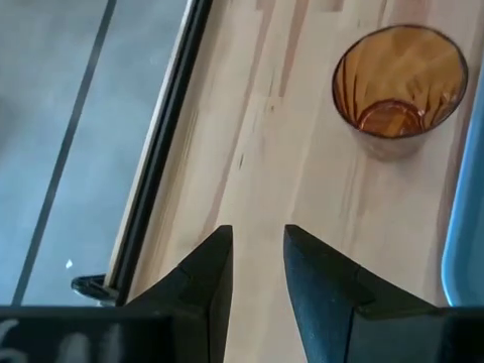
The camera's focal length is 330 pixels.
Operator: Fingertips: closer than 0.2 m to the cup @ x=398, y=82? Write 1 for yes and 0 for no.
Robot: 0
